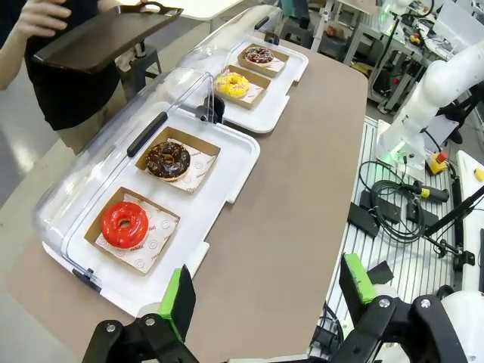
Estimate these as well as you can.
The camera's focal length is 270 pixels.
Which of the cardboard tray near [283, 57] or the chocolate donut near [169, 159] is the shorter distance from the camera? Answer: Going with the chocolate donut.
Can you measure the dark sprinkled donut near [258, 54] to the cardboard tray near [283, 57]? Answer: Looks like 11.0 centimeters.
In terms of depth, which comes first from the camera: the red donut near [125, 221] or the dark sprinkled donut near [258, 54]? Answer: It's the red donut.
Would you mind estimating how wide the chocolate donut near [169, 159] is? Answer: Best guess: 9.3 centimeters.
